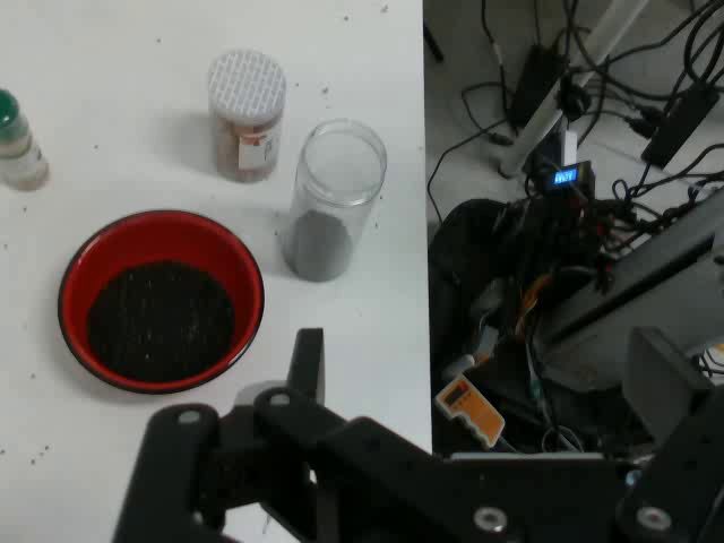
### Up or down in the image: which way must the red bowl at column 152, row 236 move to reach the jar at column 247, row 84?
Up

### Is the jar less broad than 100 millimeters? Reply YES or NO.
YES

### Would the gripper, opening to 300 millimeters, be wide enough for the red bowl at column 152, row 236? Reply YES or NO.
YES

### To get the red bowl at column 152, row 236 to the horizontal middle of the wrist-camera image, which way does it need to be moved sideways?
Right

